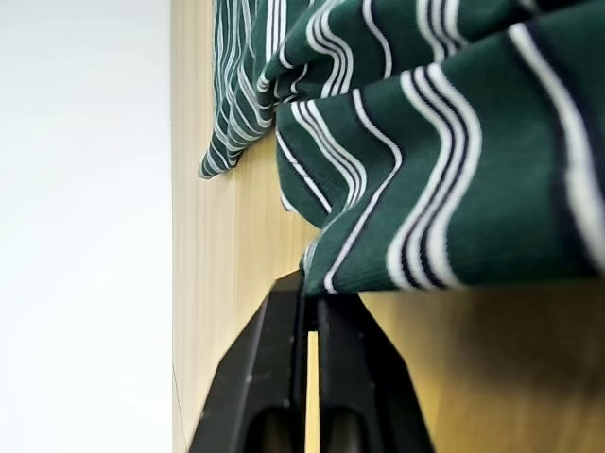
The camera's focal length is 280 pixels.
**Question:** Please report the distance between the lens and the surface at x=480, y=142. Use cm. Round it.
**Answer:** 7 centimeters

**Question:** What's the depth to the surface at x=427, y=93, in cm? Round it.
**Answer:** 8 centimeters

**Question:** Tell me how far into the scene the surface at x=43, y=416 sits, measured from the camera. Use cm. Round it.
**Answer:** 53 centimeters

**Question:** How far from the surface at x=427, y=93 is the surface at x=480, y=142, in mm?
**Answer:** 19 millimeters

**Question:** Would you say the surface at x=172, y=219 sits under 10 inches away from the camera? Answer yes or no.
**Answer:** no

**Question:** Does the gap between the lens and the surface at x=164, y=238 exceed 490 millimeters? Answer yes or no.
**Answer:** yes

